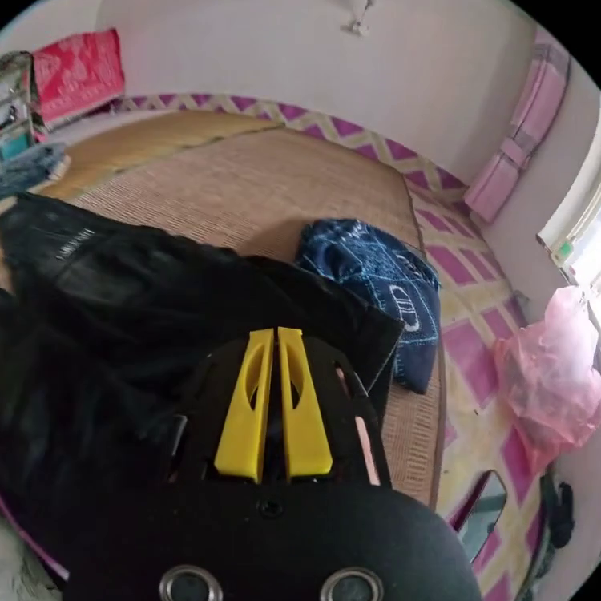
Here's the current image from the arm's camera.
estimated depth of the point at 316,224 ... 0.488 m
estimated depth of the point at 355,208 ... 0.706 m
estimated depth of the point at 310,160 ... 0.957 m
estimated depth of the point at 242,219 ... 0.488 m
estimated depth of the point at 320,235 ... 0.440 m
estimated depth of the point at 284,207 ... 0.575 m
